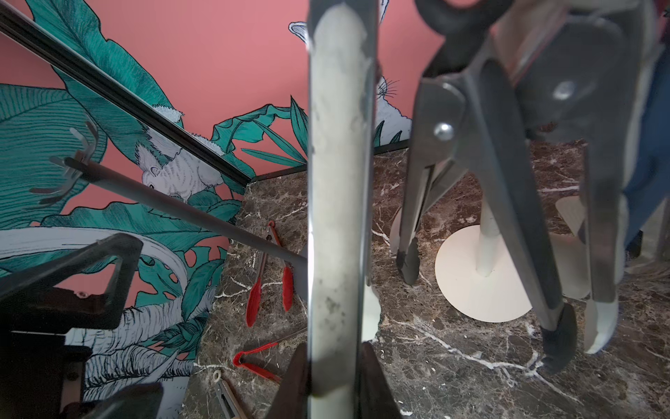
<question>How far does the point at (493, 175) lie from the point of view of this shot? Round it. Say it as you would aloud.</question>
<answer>Eight centimetres</answer>
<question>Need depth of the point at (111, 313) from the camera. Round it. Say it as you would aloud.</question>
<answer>Sixteen centimetres</answer>
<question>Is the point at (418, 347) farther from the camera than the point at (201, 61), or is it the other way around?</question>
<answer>The point at (201, 61)</answer>
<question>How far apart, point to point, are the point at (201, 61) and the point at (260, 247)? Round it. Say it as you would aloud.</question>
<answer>Thirty-seven centimetres</answer>
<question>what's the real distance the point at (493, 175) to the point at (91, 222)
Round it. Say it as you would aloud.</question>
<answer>Seventy-two centimetres</answer>
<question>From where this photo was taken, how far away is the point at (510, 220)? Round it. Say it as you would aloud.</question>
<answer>Nine centimetres</answer>
